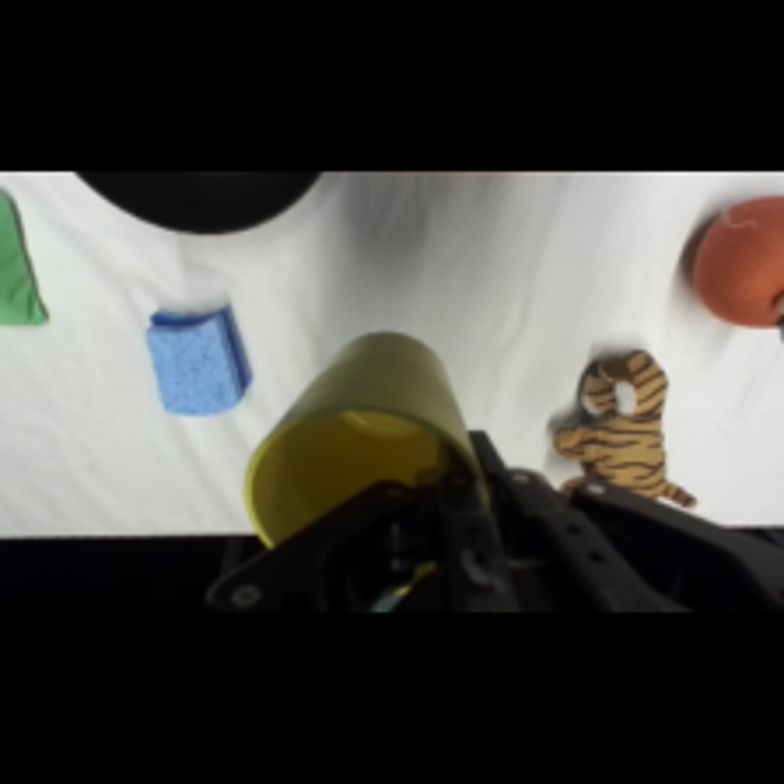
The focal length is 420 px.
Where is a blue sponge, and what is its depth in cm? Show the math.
Position in the image: (201, 369)
Opposite edges: (188, 316), (213, 415)
Size in the image = sqrt((213 - 188)^2 + (415 - 316)^2) = 102 px
Real size ≈ 7.7 cm
Distance from the camera = focal length * real size / size in the image = 420 * 7.7 / 102 = 31.7 cm
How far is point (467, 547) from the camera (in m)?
0.083
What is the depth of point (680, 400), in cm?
40.8
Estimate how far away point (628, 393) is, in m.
0.348
